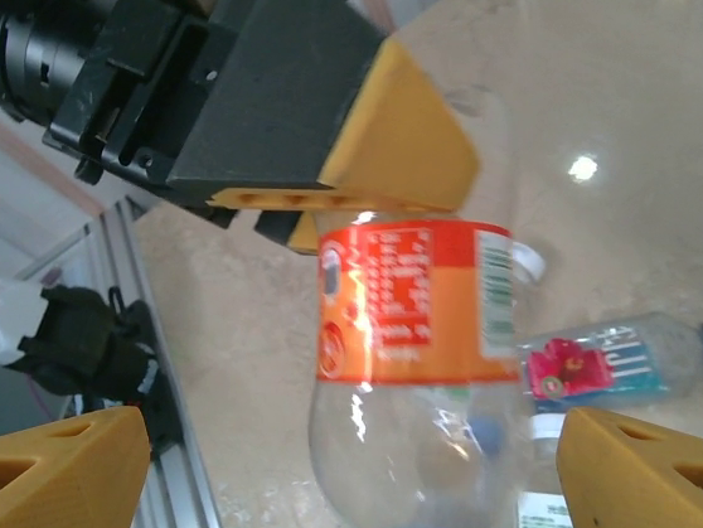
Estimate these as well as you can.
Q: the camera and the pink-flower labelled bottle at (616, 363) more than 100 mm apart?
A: yep
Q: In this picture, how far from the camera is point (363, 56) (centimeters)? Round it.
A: about 11 cm
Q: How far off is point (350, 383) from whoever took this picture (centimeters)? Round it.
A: about 13 cm
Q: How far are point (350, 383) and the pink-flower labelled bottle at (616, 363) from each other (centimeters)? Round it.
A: about 26 cm
